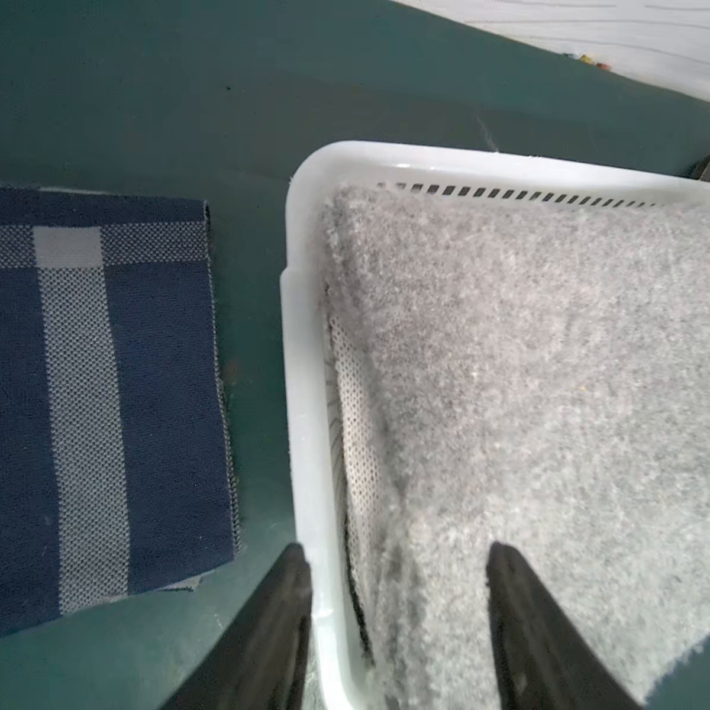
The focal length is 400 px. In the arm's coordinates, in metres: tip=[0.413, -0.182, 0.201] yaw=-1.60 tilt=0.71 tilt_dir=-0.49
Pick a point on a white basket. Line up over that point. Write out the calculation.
White basket: pixel (449, 173)
Going straight down, the gripper lands at: (335, 502)
Offset right in the image ≈ 0.060 m
Offset up in the image ≈ 0.159 m
Image right, in the arm's axes = (cos(yaw), sin(yaw)) = (cos(-1.60), sin(-1.60)) = (-0.029, -1.000)
Image up, in the arm's axes = (-sin(yaw), cos(yaw)) = (1.000, -0.029)
Move = offset right × image right + offset up × image up = 0.060 × (-0.029, -1.000) + 0.159 × (1.000, -0.029) = (0.157, -0.065) m
New position = tip + move = (0.413, -0.182) + (0.157, -0.065) = (0.570, -0.247) m
Distance to move = √(0.157² + (-0.065)²) = 0.170 m
Lined up to begin with (within 0.02 m)? 0.170 ≥ 0.02, so no
